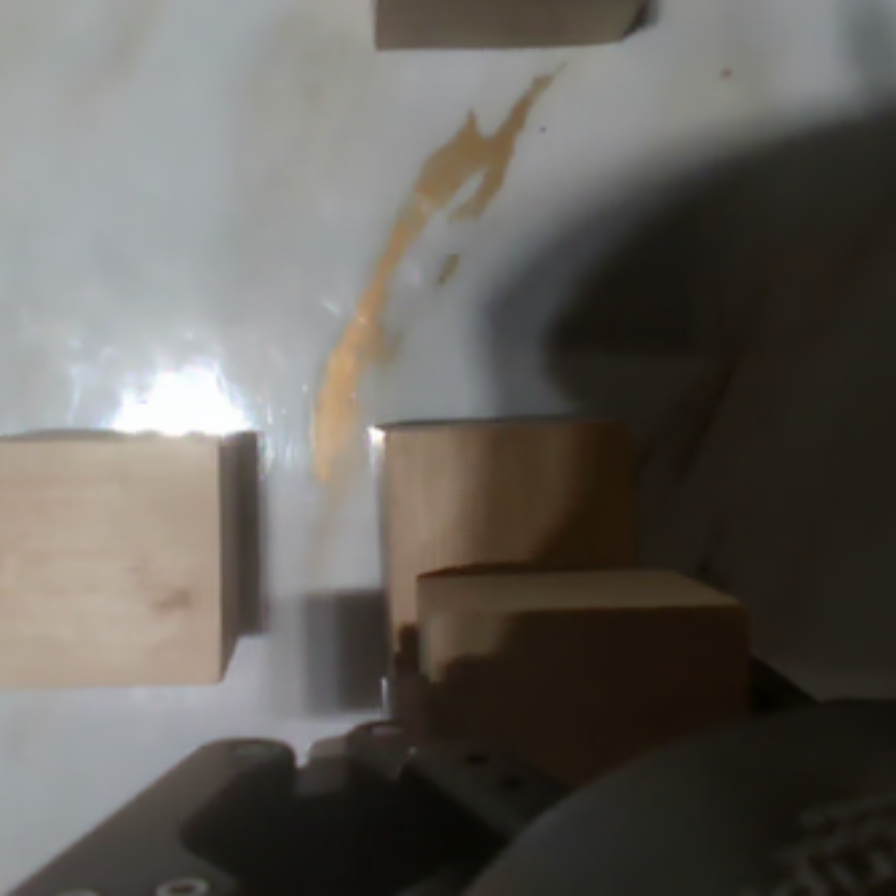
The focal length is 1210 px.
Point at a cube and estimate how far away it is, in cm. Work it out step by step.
Pixel: (506, 501)
Edges: (380, 537), (634, 527)
Span in the image = sqrt((634 - 380)**2 + (537 - 527)**2) = 254 px
Real span ~ 4.9 cm
Distance = focal length * real span / span in the image = 1210 * 4.9 / 254 = 23.3 cm
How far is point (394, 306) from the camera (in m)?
0.286
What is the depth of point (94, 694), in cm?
28.4
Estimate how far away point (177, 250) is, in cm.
28.4
